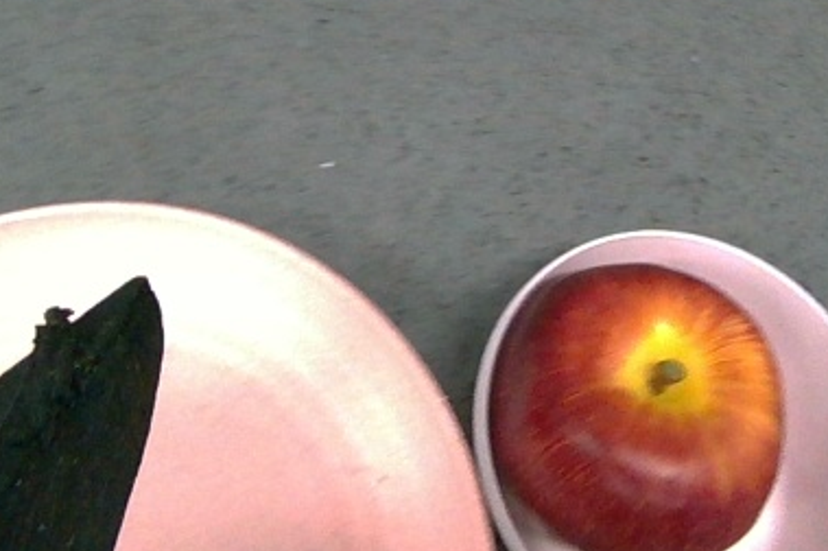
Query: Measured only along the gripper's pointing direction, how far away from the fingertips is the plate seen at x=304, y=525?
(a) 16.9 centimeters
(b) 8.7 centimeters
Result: b
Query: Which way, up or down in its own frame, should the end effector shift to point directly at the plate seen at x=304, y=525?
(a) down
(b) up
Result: a
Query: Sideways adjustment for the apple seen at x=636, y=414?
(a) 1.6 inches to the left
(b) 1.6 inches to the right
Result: b
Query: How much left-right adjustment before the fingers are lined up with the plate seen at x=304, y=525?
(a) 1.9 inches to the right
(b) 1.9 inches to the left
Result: b
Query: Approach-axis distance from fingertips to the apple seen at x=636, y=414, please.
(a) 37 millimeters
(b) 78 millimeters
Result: b
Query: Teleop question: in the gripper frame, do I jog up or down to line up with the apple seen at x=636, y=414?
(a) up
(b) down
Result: b
